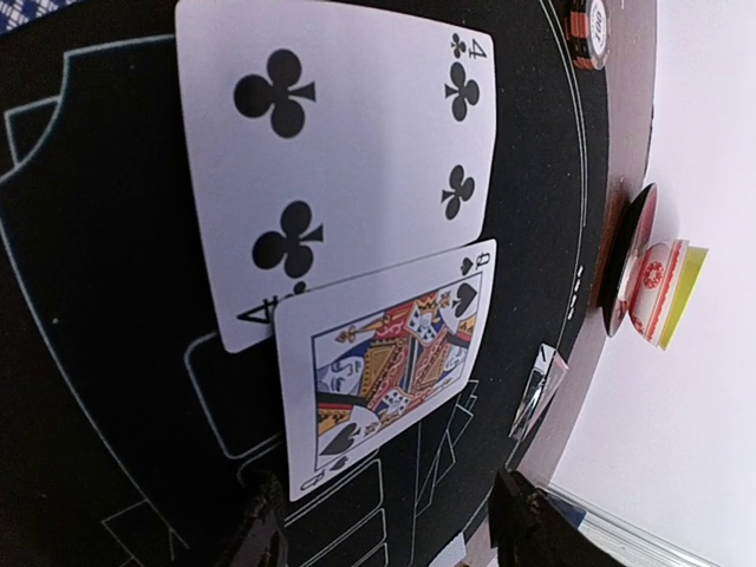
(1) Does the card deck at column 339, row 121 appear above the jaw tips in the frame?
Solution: yes
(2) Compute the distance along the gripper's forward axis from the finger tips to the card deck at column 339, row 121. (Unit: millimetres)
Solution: 14 millimetres
